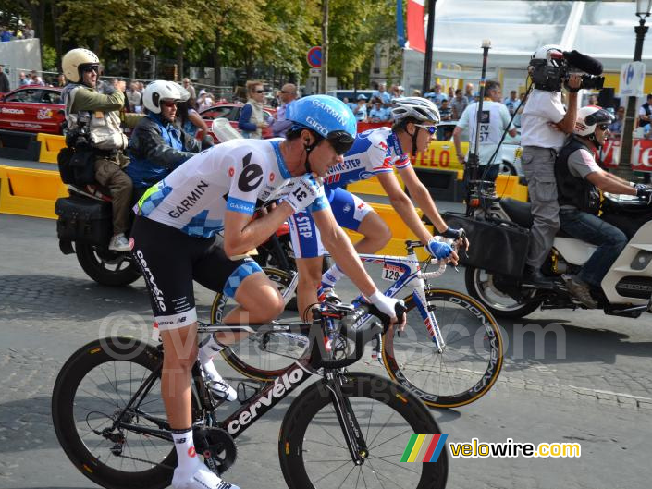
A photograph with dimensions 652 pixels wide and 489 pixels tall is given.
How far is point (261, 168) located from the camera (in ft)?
11.3

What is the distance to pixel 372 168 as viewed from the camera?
5.83 meters

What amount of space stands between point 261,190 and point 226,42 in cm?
4360

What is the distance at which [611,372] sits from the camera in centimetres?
611

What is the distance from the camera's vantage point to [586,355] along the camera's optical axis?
652 cm

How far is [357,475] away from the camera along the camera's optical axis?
3.52m

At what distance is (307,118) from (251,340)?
1.77 m

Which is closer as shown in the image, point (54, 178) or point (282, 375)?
point (282, 375)

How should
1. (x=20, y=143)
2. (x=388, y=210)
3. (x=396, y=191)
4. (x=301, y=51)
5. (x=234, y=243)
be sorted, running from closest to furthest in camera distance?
(x=234, y=243), (x=396, y=191), (x=388, y=210), (x=20, y=143), (x=301, y=51)

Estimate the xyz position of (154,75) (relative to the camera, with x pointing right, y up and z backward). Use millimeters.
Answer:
(-8565, 8473, -42071)

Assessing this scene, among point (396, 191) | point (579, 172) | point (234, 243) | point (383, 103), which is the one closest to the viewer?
point (234, 243)

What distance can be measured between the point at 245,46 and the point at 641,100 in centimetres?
2680

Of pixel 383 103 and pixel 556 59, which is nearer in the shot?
pixel 556 59

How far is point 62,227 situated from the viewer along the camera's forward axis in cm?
768

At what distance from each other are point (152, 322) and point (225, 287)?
3146 mm

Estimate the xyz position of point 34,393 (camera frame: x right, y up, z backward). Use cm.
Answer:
(-177, -91, -512)

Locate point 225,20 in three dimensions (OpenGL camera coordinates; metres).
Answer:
(-4.78, 10.60, -39.78)

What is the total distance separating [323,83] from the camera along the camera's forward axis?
3663cm

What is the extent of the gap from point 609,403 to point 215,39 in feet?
124

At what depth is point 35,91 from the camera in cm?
2400

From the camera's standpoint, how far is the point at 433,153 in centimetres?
1716

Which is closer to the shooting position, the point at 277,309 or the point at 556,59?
the point at 277,309

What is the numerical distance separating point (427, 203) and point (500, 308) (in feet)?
6.99
